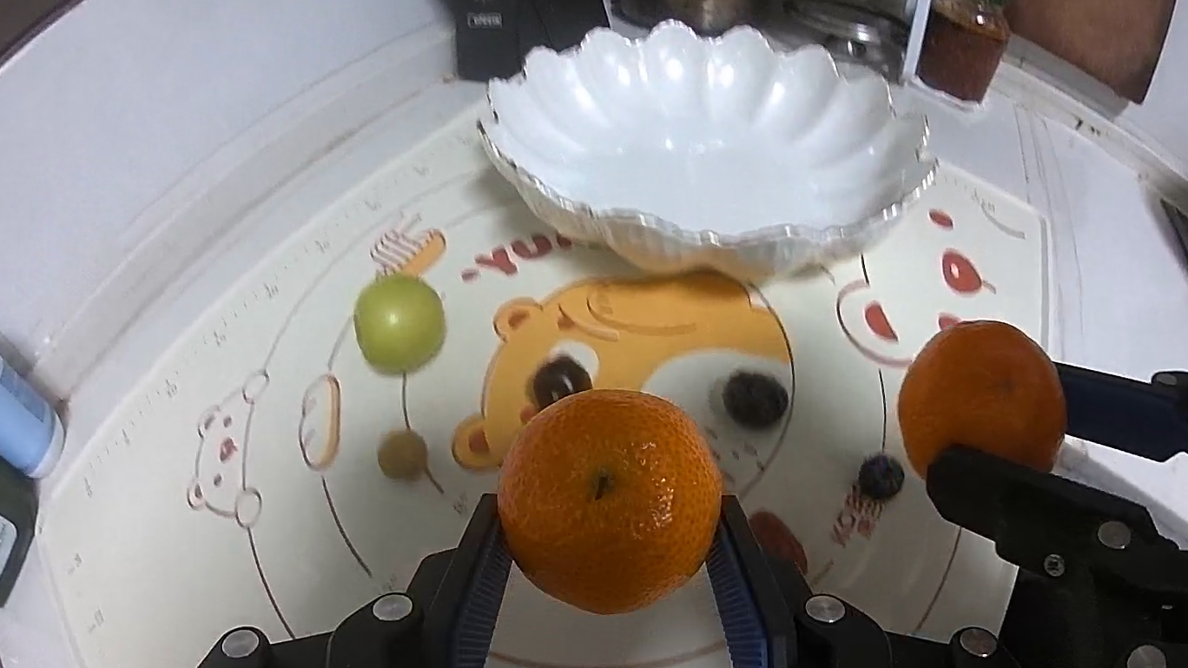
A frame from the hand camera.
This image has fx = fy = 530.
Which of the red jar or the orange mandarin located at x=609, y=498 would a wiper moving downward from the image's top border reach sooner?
the red jar
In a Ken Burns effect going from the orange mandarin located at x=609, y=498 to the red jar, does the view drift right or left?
right
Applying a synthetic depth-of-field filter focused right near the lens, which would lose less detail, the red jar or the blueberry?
the blueberry
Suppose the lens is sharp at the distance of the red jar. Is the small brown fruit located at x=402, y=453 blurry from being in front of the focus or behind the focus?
in front of the focus
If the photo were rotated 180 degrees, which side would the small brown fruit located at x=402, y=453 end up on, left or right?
right
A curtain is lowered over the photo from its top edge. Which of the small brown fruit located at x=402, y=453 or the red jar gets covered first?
the red jar
